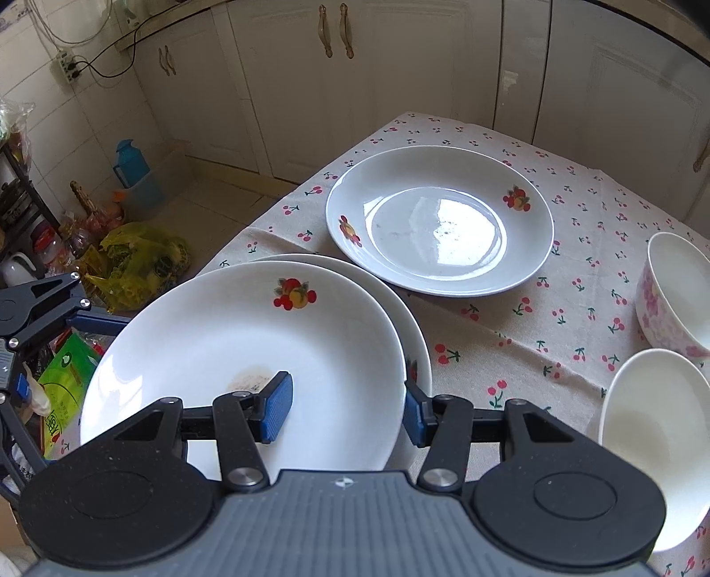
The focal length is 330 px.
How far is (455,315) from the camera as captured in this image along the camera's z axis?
217 millimetres

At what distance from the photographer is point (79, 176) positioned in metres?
1.101

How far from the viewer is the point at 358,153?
1.165ft

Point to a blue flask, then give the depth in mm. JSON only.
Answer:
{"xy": [131, 169], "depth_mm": 1179}

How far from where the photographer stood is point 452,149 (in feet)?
0.929

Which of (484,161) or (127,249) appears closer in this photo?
(484,161)

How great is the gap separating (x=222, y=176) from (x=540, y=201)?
140.5 cm

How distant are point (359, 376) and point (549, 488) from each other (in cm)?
10.7

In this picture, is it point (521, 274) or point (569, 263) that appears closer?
point (521, 274)

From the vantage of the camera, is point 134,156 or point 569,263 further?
point 134,156

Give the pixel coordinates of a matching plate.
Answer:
[417,337]

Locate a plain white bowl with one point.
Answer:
[657,435]

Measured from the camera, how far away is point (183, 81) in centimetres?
97.3

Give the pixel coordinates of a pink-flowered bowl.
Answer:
(675, 293)

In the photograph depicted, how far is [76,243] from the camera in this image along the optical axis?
0.954 m

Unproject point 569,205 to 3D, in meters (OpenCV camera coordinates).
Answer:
(0.232, -0.102, 0.271)

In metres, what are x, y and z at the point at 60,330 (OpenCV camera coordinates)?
(-0.191, 0.018, 0.160)

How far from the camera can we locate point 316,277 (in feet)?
0.577

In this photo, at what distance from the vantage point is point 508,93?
484 millimetres

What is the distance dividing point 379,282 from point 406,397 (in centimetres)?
7.4

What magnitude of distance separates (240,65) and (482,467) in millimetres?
1119
